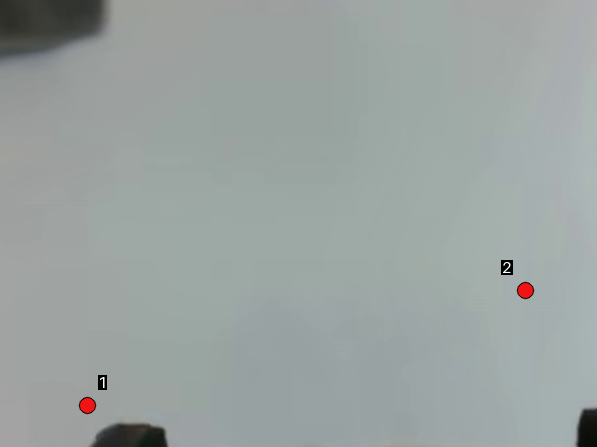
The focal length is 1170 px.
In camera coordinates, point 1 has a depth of 34.6 cm.
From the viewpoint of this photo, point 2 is 57.2 cm away.
